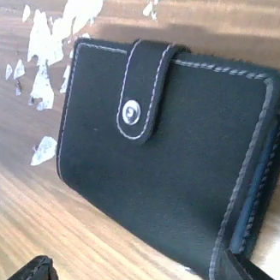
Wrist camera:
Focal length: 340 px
### left or right for the card holder seen at (170, 175)
1. left
2. right
2

### How far forward is the card holder seen at (170, 175), measured from the fingertips along where the gripper points?
1. 2.1 cm
2. 3.6 cm
2

